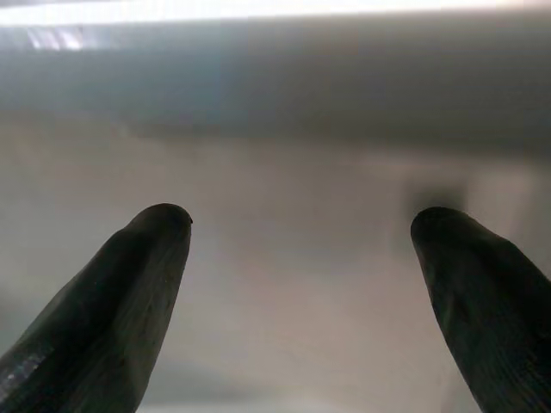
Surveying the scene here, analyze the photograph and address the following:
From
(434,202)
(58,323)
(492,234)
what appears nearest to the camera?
(58,323)

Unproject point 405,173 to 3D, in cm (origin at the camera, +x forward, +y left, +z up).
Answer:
(10.0, -3.8, 0.9)

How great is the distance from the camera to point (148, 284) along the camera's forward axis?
0.227 ft

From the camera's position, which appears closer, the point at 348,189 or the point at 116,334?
the point at 116,334

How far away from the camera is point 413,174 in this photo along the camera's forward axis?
0.100 metres

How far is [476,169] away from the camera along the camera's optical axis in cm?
9.6

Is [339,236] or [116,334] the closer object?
[116,334]

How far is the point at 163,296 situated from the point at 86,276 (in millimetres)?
18

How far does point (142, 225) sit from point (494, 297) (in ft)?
0.242

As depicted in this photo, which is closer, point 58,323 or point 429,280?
point 58,323

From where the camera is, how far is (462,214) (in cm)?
8.7

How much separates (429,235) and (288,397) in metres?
0.123

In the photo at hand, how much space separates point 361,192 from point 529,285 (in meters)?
0.051

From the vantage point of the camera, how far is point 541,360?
0.054 metres

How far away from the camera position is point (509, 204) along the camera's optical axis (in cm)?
9.8

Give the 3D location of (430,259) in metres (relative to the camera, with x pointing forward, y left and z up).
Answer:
(0.085, -0.038, -0.014)

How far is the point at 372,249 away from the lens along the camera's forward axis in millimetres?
111

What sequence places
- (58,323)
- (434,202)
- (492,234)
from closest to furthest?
(58,323)
(492,234)
(434,202)

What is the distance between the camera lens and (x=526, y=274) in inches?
2.49

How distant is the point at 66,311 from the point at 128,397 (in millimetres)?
21

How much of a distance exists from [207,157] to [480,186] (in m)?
0.079

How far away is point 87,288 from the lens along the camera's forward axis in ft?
0.200

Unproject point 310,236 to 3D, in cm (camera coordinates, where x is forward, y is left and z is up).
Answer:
(11.4, -1.2, -1.1)
